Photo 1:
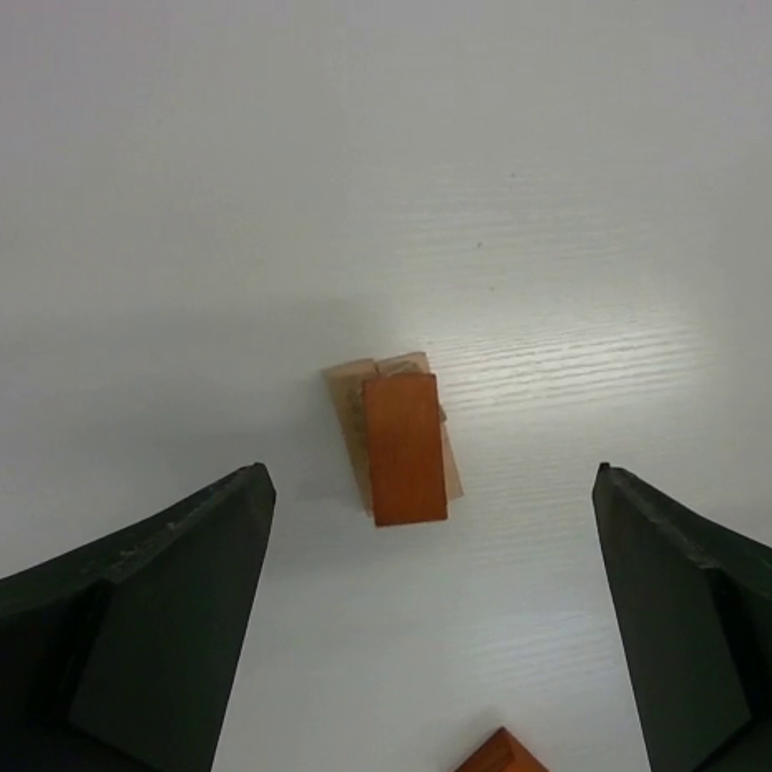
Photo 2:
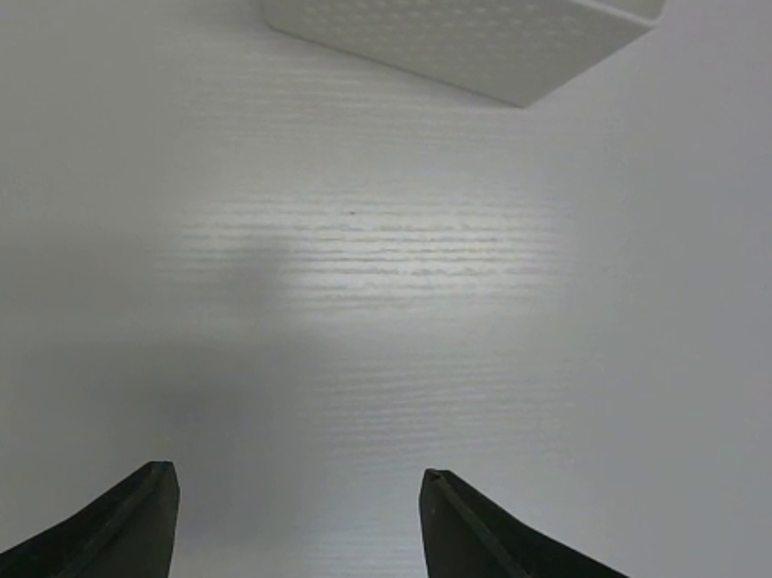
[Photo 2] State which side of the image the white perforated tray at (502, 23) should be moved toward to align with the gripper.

left

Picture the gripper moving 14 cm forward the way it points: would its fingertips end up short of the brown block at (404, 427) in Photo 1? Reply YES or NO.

NO

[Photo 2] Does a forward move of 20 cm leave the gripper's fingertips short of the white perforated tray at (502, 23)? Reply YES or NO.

NO

